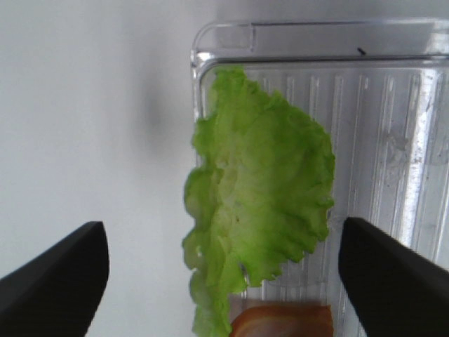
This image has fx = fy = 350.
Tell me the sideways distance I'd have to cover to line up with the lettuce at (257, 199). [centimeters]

About 1.8 cm right, I think.

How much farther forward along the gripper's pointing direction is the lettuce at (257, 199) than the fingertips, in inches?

About 1.9 in along the axis.

